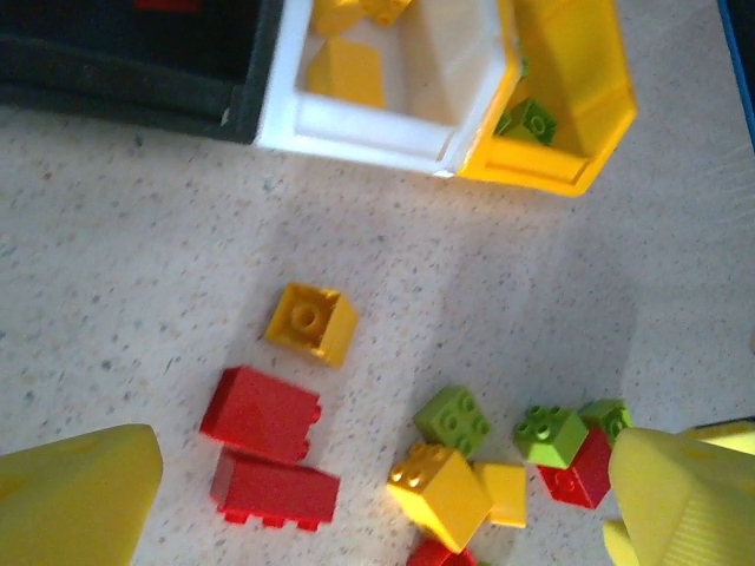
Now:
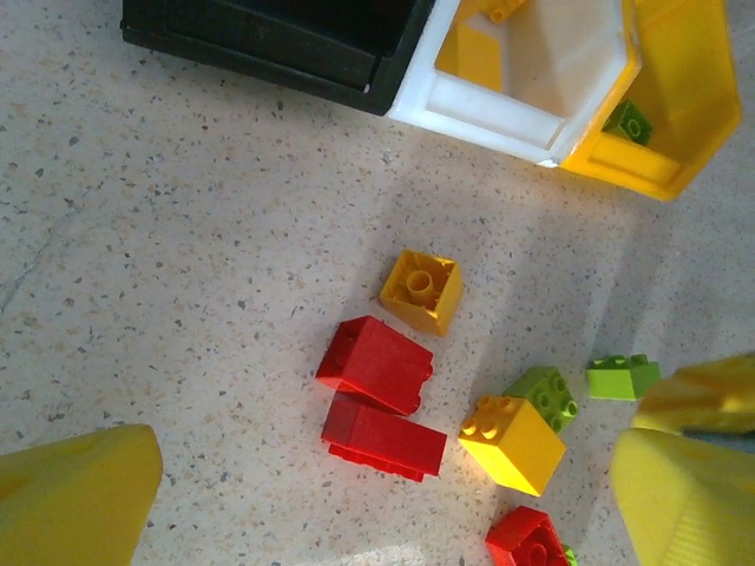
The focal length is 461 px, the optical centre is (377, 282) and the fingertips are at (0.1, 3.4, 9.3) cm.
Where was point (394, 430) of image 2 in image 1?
[282, 482]
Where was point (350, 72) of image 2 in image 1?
[203, 103]
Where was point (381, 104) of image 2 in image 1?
[243, 133]
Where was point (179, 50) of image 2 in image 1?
out of view
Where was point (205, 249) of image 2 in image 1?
[58, 310]
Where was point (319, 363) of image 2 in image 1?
[202, 416]
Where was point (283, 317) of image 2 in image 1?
[157, 372]
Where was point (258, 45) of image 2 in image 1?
[87, 84]
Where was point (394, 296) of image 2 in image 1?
[281, 334]
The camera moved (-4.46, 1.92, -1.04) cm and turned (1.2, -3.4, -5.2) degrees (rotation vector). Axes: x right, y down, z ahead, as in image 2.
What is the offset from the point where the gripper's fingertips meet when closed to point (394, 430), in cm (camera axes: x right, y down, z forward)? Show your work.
In image 1: (282, 482)
Lens distortion: small
Corrected for the turn = (282, 482) rotated by (-1.2, 3.4, 5.2) degrees = (291, 483)
Shift in x = 291 − 394 = -103 px
Pixels from centre = 291 − 377 = -86 px
Depth = (focal length × move right − pixels from centre × move ahead) / shift = (461 × (-4.46) − (-86) × (-1.04)) / (-103) = (-2056.06 − 89.44) / (-103) = -2145.5 / (-103) = 20.8 cm
Right of the camera = (x − centre x) × depth / focal length = (394 − 377) × 20.8 / 461 = 0.8 cm
Down from the camera = (y − centre y) × depth / focal length = (430 − 282) × 20.8 / 461 = 6.7 cm
Offset = (right, down, depth) − fingertips = (0.8, 6.7, 20.8) − (0.1, 3.4, 9.3) = (0.7, 3.3, 11.5) cm
Between the fingers? no
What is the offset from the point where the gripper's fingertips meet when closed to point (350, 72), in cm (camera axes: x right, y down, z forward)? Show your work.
In image 1: (203, 103)
Lens distortion: small
Corrected for the turn = (203, 103) rotated by (-1.2, 3.4, 5.2) degrees = (251, 104)
Shift in x = 251 − 350 = -99 px
Pixels from centre = 251 − 377 = -126 px
Depth = (focal length × move right − pixels from centre × move ahead) / shift = (461 × (-4.46) − (-126) × (-1.04)) / (-99) = (-2056.06 − 131.04) / (-99) = -2187.1 / (-99) = 22.1 cm
Right of the camera = (x − centre x) × depth / focal length = (350 − 377) × 22.1 / 461 = -1.3 cm
Down from the camera = (y − centre y) × depth / focal length = (72 − 282) × 22.1 / 461 = -10.1 cm
Offset = (right, down, depth) − fingertips = (-1.3, -10.1, 22.1) − (0.1, 3.4, 9.3) = (-1.4, -13.5, 12.8) cm
Between the fingers? no
